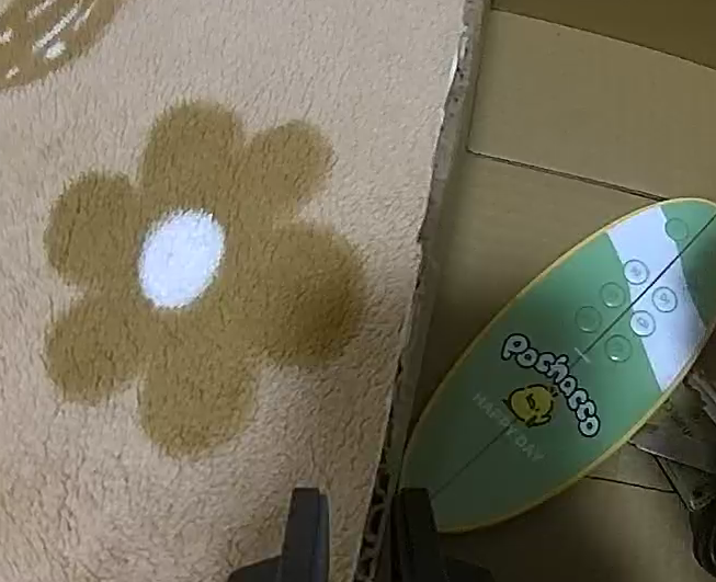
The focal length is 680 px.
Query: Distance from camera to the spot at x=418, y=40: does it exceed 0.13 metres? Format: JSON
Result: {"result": true}
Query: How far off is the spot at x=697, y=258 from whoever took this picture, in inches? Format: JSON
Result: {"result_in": 8}
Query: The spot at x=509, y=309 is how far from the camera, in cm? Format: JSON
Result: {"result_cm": 20}
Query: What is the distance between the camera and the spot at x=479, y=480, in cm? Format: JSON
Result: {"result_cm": 18}
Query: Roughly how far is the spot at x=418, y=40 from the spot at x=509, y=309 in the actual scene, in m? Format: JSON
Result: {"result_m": 0.12}
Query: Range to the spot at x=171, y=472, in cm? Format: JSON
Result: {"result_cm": 20}
